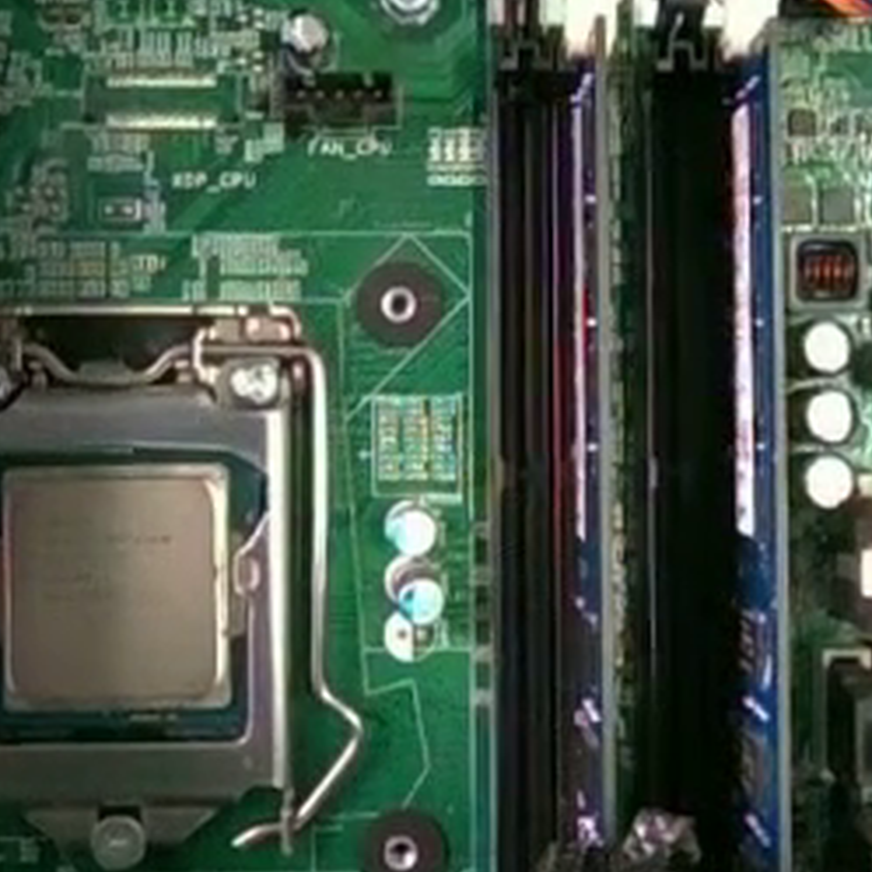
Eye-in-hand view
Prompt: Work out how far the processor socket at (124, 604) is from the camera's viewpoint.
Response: Roughly 18.5 centimeters.

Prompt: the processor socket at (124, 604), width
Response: Roughly 3.0 centimeters.

